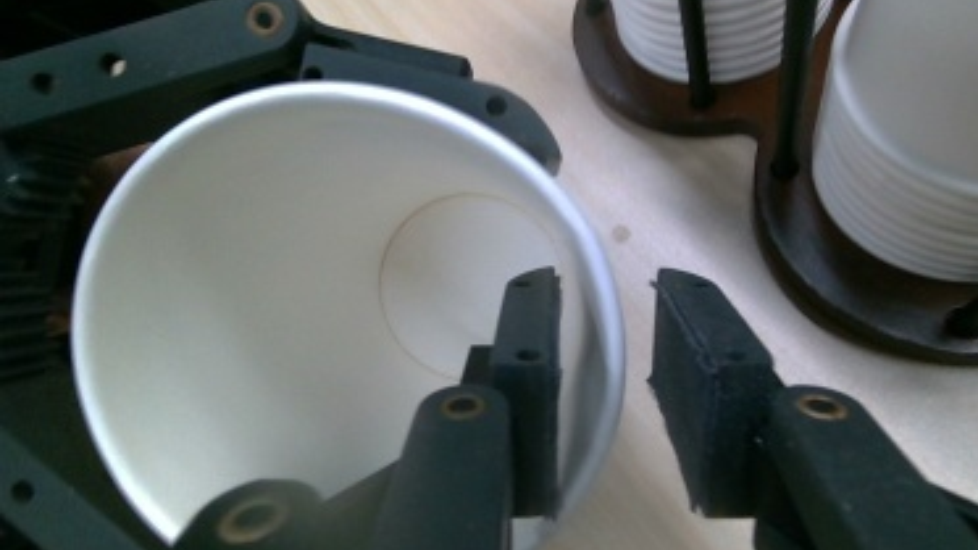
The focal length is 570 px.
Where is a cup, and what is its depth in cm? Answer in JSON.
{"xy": [319, 230], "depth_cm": 11.2}
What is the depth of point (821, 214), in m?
0.166
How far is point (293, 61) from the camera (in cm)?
8.6
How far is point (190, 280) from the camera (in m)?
0.095
